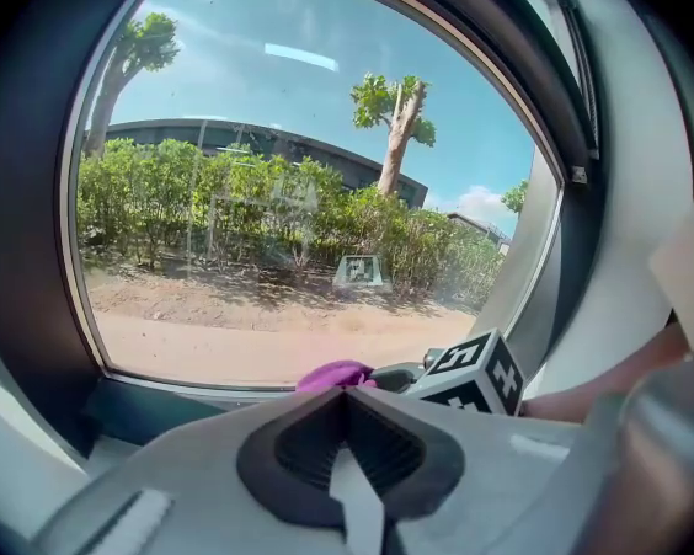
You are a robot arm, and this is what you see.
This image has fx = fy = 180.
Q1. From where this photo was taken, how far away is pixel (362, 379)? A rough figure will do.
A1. 22 centimeters

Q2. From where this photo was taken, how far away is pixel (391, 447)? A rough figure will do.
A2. 6 centimeters

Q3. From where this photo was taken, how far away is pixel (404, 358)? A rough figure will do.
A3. 54 centimeters

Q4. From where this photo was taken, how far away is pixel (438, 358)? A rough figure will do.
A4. 16 centimeters

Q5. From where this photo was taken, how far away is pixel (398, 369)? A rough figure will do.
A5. 23 centimeters

